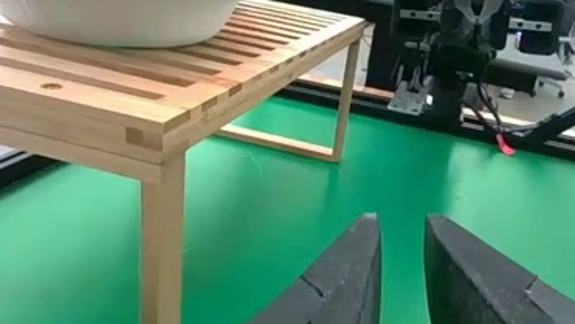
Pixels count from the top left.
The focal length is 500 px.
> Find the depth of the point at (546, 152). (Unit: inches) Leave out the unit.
27.6
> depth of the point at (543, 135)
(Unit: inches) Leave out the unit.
27.7
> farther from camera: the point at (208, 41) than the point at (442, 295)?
Yes
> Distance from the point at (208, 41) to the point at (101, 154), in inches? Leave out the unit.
5.7
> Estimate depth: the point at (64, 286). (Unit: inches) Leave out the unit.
14.8
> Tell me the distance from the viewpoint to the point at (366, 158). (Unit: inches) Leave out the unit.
24.4
